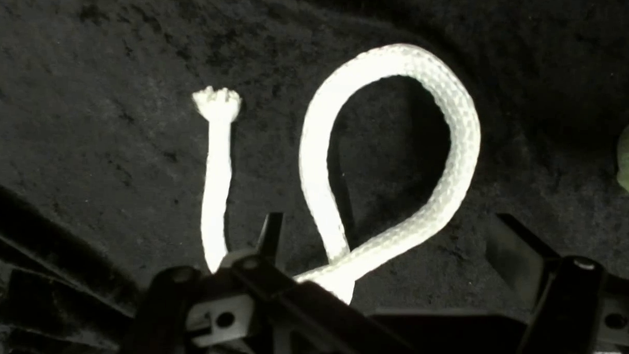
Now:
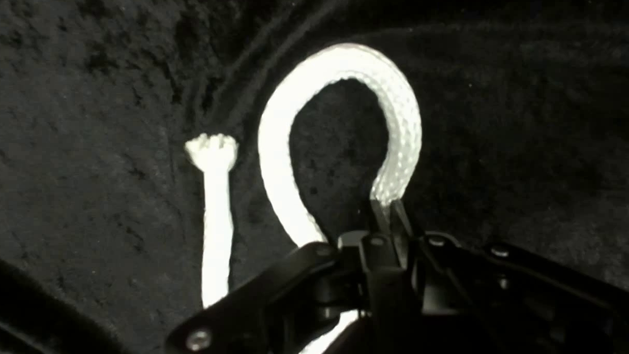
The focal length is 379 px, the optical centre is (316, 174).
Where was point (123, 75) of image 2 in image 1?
[114, 27]
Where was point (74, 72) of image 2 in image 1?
[67, 20]
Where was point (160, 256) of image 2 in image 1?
[147, 191]
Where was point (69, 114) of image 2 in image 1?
[62, 59]
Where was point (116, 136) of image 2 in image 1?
[107, 83]
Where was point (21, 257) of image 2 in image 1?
[19, 184]
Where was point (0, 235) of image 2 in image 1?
out of view
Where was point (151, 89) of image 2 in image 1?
[140, 43]
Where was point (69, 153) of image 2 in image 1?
[63, 95]
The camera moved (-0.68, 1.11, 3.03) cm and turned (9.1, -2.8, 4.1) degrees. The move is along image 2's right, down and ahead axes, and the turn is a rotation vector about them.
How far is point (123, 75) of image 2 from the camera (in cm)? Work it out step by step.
In image 1: (114, 27)
Lens distortion: small
With the camera's turn undone = (114, 27) rotated by (-9.1, 2.8, -4.1) degrees = (138, 108)
Parallax in y = 108 − 75 = 33 px
Pixels from centre = 108 − 174 = -66 px
Depth = (focal length × move down − pixels from centre × move ahead) / parallax = (379 × 1.11 − (-66) × 3.03) / 33 = (420.69 − (-199.98)) / 33 = 620.67 / 33 = 18.8 cm
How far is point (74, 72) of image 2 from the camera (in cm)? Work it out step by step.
In image 1: (67, 20)
Lens distortion: small
With the camera's turn undone = (67, 20) rotated by (-9.1, 2.8, -4.1) degrees = (96, 106)
Parallax in y = 106 − 72 = 34 px
Pixels from centre = 106 − 174 = -68 px
Depth = (focal length × move down − pixels from centre × move ahead) / parallax = (379 × 1.11 − (-68) × 3.03) / 34 = (420.69 − (-206.04)) / 34 = 626.73 / 34 = 18.4 cm
